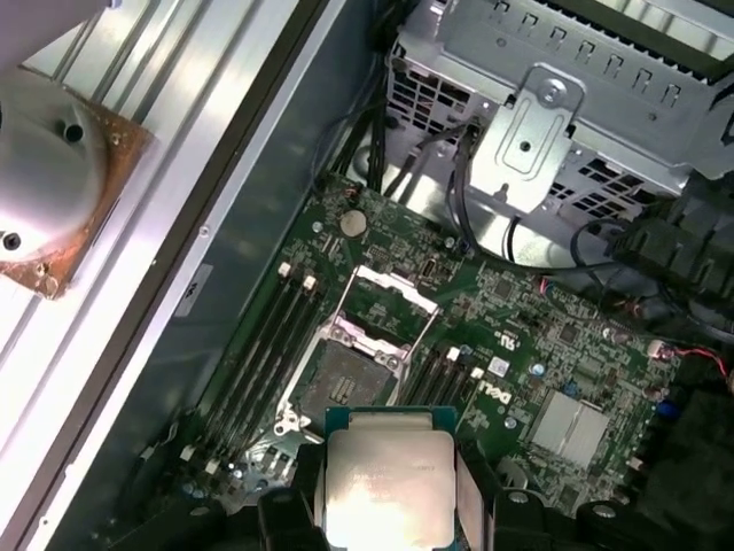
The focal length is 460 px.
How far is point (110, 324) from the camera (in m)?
0.365
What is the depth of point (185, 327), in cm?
24.7
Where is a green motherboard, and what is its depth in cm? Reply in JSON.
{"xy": [554, 387], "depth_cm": 33.5}
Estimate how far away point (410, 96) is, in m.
0.318
